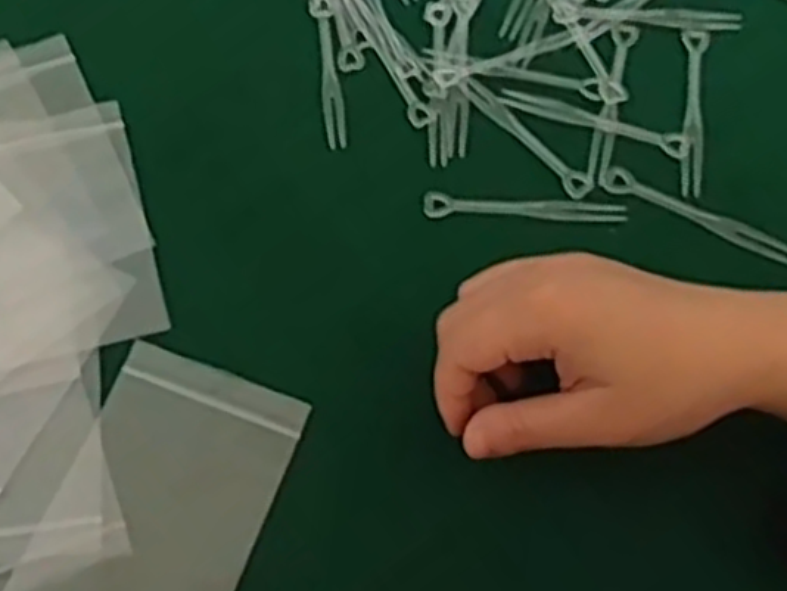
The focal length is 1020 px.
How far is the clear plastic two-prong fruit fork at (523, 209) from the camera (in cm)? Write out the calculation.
Edge pixels: (422, 206), (627, 211)
True size ≈ 9.1 cm
Size in pixels = √((627 - 422)² + (211 - 206)²) = 205 px
Depth = focal length · true size / size in pixels = 1020 · 9.1 / 205 = 45.3 cm
